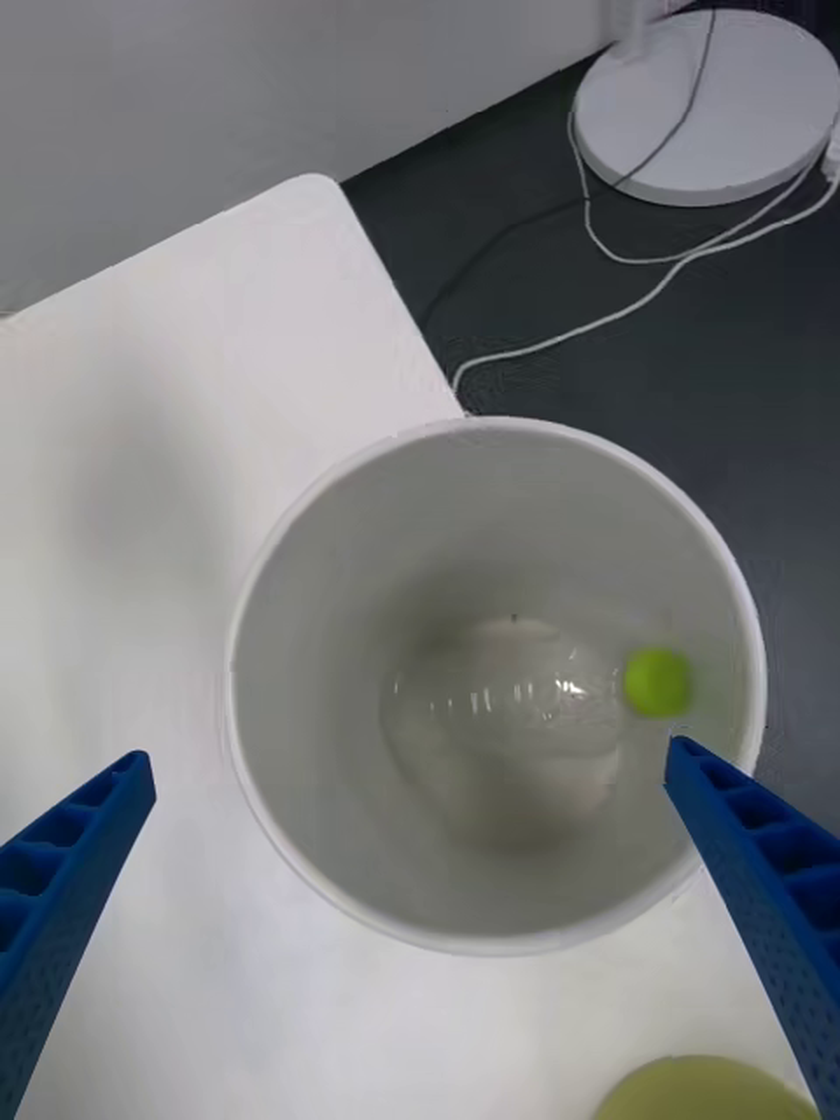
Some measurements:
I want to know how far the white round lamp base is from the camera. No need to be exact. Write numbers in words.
One thousand five hundred fifty-three millimetres.
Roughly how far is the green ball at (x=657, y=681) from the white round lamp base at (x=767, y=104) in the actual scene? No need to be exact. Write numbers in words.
One thousand eight hundred five millimetres.
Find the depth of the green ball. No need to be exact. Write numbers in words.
Three hundred twelve millimetres.
